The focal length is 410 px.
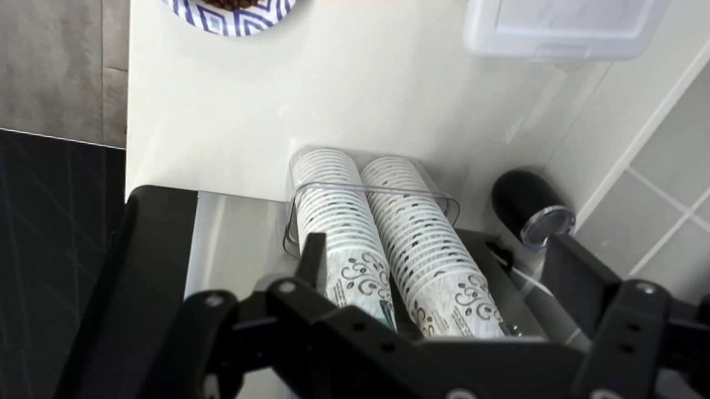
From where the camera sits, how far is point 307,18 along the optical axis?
0.45 m

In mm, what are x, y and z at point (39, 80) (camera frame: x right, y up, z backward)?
(-933, 355, -1196)

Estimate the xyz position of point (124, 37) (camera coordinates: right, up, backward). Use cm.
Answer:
(-67.5, 47.6, -118.0)

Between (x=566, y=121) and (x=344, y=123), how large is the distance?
0.34 m

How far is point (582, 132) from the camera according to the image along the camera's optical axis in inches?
23.60

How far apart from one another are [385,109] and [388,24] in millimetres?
105

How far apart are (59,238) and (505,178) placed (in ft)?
5.25

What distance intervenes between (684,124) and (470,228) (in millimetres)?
323

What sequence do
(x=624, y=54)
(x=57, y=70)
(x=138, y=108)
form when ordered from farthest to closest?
(x=57, y=70)
(x=138, y=108)
(x=624, y=54)

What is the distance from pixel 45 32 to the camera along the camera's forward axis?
1.13 meters

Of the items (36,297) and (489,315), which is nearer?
(489,315)

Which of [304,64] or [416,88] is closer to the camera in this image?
[304,64]

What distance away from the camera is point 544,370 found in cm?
8.7

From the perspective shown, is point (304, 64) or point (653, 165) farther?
point (653, 165)

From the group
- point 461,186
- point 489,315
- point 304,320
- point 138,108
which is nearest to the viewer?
point 304,320

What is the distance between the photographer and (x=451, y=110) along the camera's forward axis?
1.825 feet

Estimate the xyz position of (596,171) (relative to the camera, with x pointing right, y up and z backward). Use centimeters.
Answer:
(34.1, 4.3, -58.1)

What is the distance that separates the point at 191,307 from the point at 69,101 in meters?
1.46

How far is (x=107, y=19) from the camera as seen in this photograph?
3.755 feet

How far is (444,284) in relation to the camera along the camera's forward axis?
1.306 ft

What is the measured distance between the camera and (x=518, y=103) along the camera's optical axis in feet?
1.88

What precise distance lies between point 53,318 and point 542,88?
2042 millimetres

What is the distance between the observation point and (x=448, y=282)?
0.40 m
